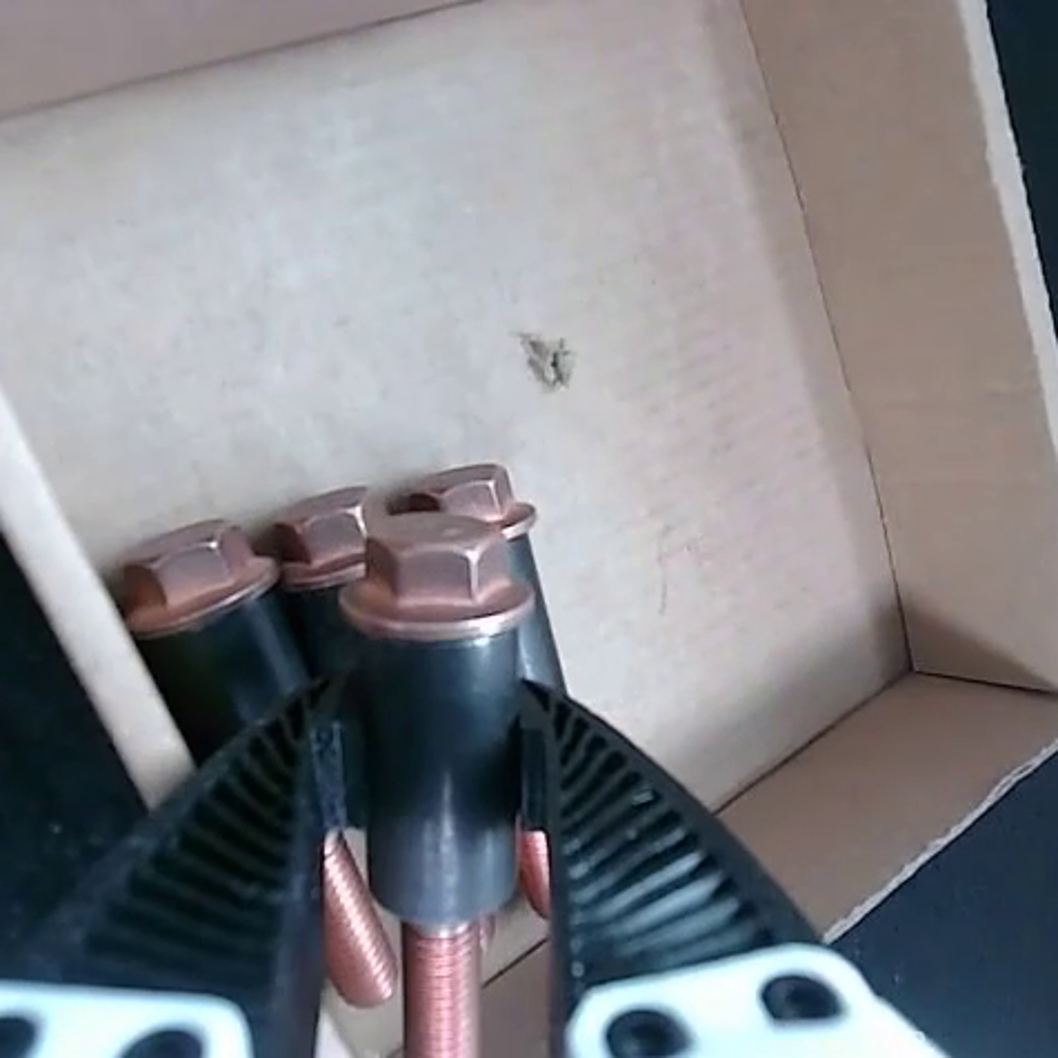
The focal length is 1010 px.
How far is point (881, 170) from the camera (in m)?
0.18
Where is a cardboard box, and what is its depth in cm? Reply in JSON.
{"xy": [194, 272], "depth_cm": 14.7}
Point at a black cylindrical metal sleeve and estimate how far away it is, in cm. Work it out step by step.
Pixel: (441, 701)
Opposite edges: (368, 784), (517, 775)
Size in the image = √((517 - 368)² + (784 - 775)²) = 149 px
Real size ≈ 1.7 cm
Depth = focal length × real size / size in the image = 1010 × 1.7 / 149 = 11.5 cm
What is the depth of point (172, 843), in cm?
9.4
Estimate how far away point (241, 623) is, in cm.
13.7
